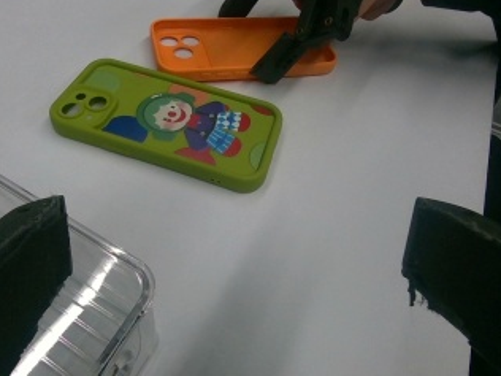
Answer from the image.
**Of the orange phone case at (x=210, y=48) and the green case at (x=170, y=121), which one is farther from the camera?**
orange phone case

**I'm curious how long the green case at (x=170, y=121) is. Answer in centimetres. Number only.**
15

